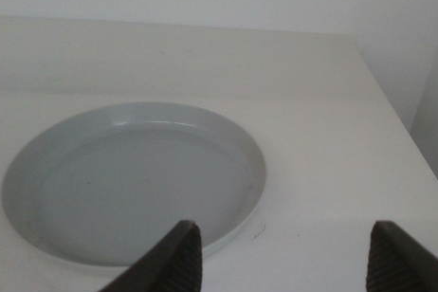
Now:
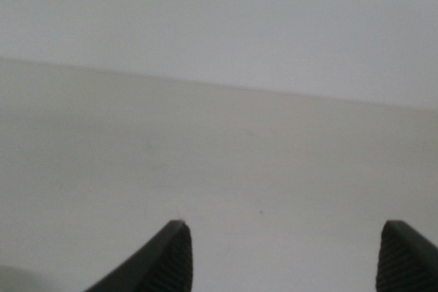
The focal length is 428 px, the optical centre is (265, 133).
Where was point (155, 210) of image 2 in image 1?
[53, 110]
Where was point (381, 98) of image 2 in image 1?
[296, 24]
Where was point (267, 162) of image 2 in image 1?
[183, 71]
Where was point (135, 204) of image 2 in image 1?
[27, 107]
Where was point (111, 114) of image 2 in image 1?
[0, 43]
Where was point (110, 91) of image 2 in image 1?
[0, 27]
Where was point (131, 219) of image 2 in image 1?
[22, 118]
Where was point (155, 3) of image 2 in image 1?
out of view
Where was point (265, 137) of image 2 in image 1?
[180, 55]
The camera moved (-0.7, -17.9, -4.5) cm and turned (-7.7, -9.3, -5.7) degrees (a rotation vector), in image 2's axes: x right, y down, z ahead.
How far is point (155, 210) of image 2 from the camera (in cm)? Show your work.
Match in image 1: (53, 110)
Lens distortion: small
Corrected for the turn = (53, 110) rotated by (7.7, 9.3, 5.7) degrees = (137, 38)
Parallax in y = 38 - 210 = -172 px
Pixels from centre = 38 - 133 = -95 px
Depth = (focal length * move down - pixels from centre * move ahead) / parallax = (428 * (-17.9) - (-95) * (-4.5)) / (-172) = (-7661.2 - 427.5) / (-172) = -8088.7 / (-172) = 47.0 cm
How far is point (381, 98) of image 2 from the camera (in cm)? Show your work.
Match in image 1: (296, 24)
Lens distortion: small
Corrected for the turn = (296, 24) rotated by (7.7, 9.3, 5.7) degrees = (385, -36)
Parallax in y = -36 - 98 = -134 px
Pixels from centre = -36 - 133 = -169 px
Depth = (focal length * move down - pixels from centre * move ahead) / parallax = (428 * (-17.9) - (-169) * (-4.5)) / (-134) = (-7661.2 - 760.5) / (-134) = -8421.7 / (-134) = 62.8 cm
